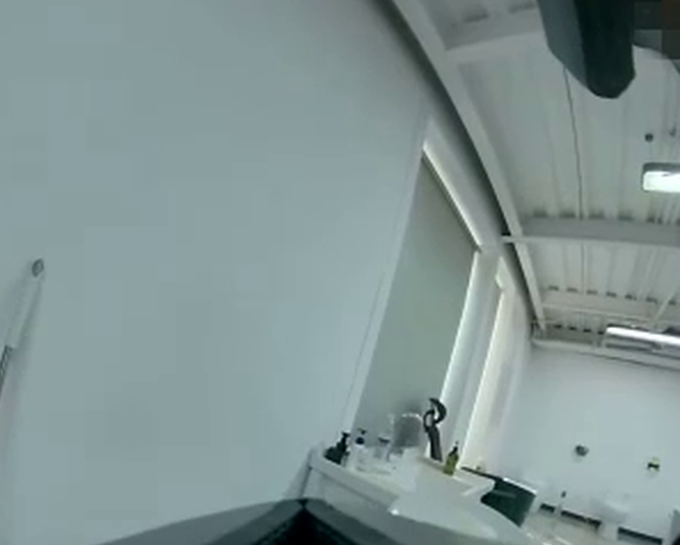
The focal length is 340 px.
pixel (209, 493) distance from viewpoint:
31.5 inches
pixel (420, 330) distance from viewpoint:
75.0 inches
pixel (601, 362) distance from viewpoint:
151.8 inches
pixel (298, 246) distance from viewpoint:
40.9 inches
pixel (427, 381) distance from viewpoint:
81.4 inches
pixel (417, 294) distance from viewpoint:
72.6 inches
